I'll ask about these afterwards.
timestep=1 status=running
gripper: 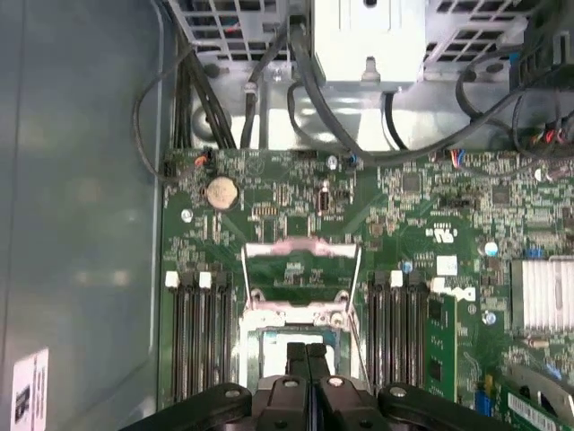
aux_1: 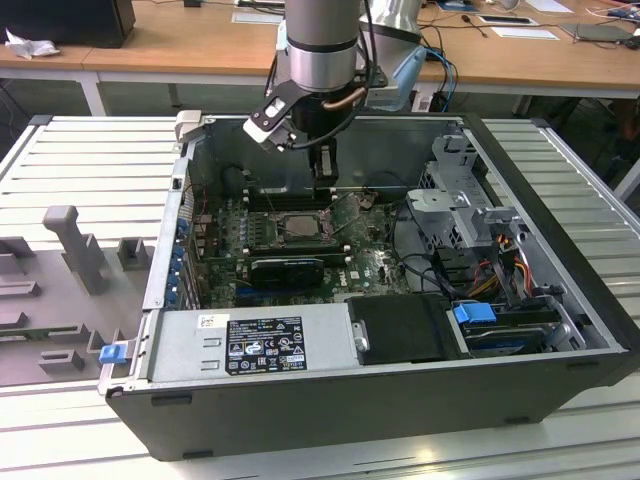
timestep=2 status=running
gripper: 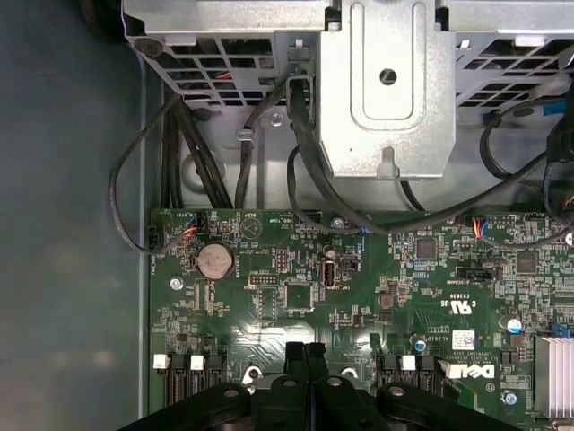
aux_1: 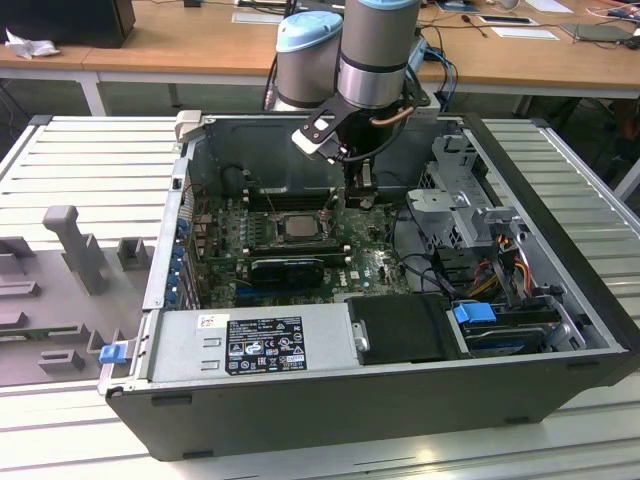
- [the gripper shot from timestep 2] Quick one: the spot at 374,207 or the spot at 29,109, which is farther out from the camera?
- the spot at 374,207
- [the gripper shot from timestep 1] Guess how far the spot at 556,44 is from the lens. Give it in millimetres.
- 159mm
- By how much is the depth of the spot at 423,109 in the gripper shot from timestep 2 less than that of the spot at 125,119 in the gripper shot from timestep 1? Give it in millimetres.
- 59mm
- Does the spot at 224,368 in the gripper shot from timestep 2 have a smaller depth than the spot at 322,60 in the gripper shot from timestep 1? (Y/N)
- N
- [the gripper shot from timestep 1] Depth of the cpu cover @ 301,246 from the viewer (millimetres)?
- 230mm
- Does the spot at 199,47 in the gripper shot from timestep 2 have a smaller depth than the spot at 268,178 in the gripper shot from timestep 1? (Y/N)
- Y
